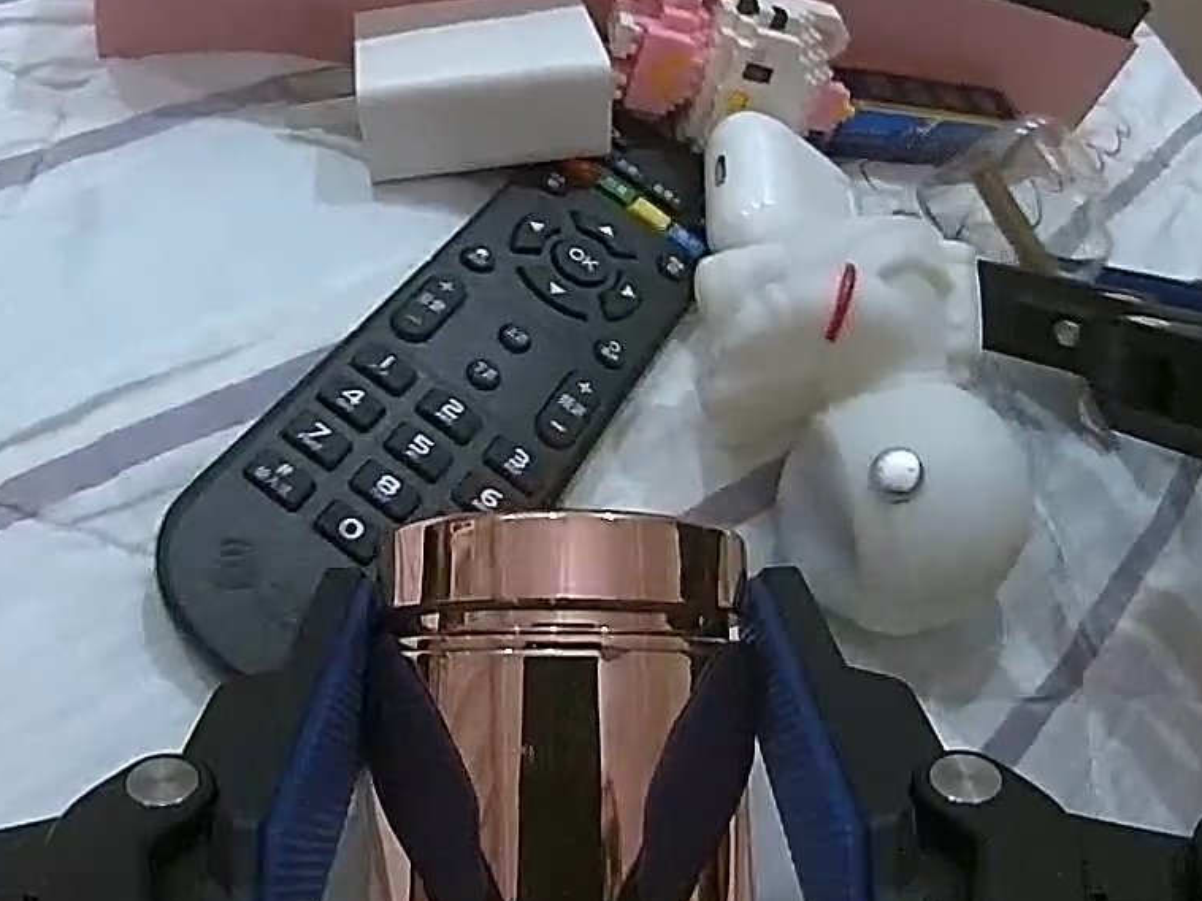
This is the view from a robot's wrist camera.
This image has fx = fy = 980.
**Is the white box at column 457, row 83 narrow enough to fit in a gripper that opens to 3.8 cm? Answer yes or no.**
no

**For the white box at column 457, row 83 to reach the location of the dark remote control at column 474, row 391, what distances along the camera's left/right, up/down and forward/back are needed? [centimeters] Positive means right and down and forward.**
(0.6, 5.7, -2.4)

